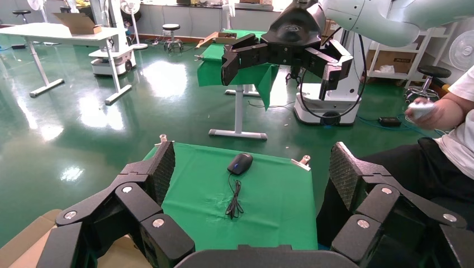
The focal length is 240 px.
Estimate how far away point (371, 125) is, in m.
2.668
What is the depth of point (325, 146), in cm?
231.4
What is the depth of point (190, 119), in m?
2.734
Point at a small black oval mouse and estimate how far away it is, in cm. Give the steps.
Location: (240, 162)
Opposite edges: (233, 158), (247, 169)
Span in the image = sqrt((247 - 233)**2 + (169 - 158)**2) = 18 px
Actual span ~ 6.1 cm
Depth = focal length * actual span / span in the image = 240 * 6.1 / 18 = 81.3 cm
